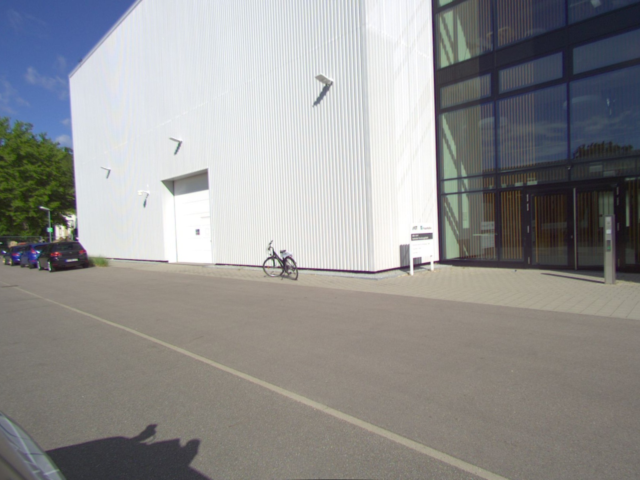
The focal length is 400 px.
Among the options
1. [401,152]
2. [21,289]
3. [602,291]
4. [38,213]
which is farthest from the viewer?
[38,213]

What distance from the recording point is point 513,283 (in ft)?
30.2

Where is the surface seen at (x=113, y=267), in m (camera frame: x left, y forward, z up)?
(10.91, 21.61, -1.43)

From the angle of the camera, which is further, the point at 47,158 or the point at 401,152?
the point at 47,158

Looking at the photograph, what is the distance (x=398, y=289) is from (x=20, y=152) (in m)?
51.0

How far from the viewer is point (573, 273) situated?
1055 cm

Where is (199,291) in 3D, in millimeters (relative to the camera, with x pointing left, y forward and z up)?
(3323, 11177, -1368)

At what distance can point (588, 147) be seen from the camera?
10984 mm

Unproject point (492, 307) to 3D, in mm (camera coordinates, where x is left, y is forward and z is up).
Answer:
(-2981, 6785, -1131)

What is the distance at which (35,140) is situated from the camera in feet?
158

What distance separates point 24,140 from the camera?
45.8m

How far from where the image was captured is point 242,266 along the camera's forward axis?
1678 centimetres

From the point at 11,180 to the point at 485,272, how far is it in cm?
4879

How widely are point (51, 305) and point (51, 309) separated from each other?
107cm

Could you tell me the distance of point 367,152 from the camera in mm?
11654

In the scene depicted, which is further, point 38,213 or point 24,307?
point 38,213

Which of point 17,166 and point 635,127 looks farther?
point 17,166

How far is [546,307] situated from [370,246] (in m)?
5.74

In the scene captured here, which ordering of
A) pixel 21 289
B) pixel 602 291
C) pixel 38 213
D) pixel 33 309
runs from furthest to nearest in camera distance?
1. pixel 38 213
2. pixel 21 289
3. pixel 33 309
4. pixel 602 291

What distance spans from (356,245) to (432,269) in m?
2.58

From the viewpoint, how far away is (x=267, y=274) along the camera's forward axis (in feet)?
41.2

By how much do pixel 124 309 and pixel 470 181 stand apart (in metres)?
13.3

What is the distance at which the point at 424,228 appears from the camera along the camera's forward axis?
1212 cm
